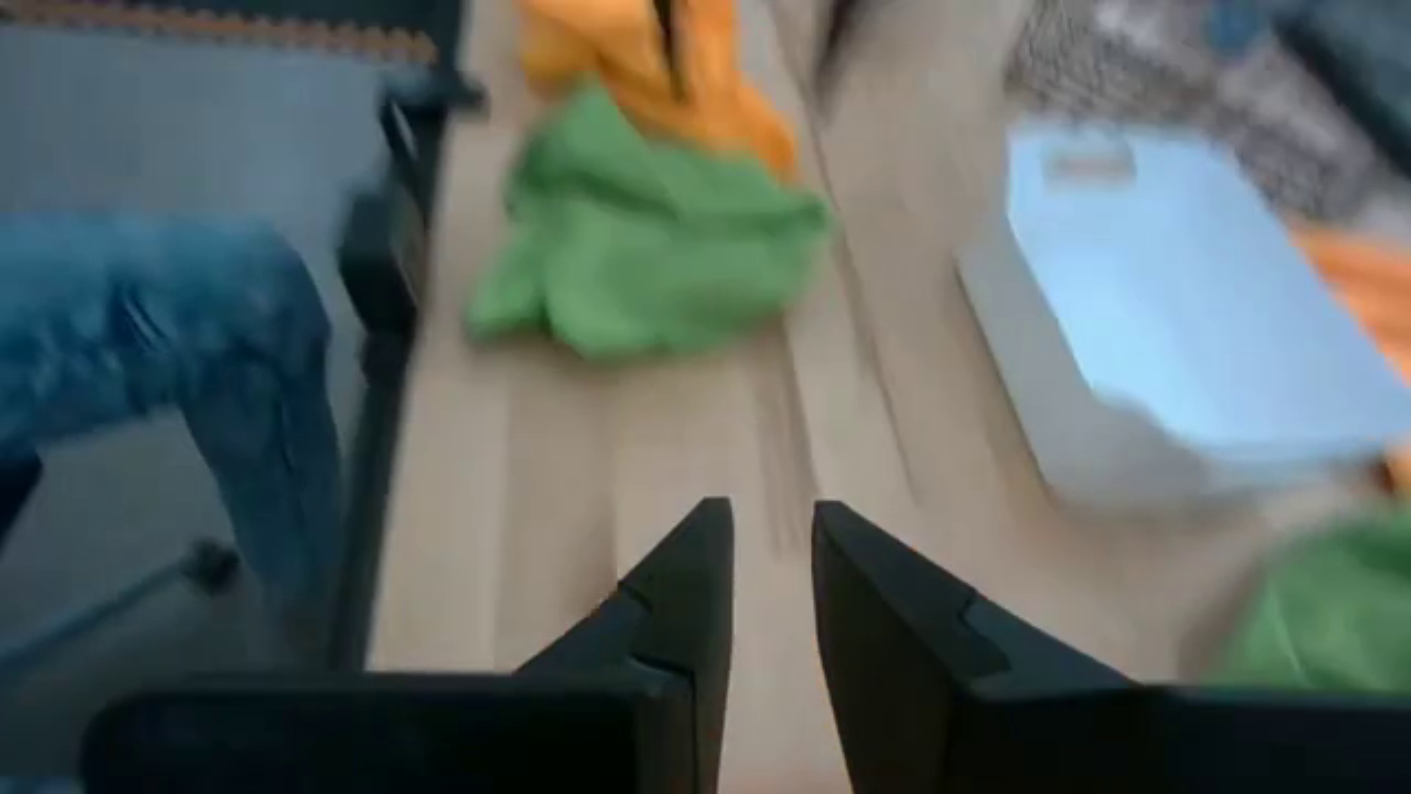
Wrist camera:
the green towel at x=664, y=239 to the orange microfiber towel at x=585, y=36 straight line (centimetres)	18.3
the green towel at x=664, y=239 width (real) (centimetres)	15.0
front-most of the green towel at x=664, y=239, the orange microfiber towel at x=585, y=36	green towel
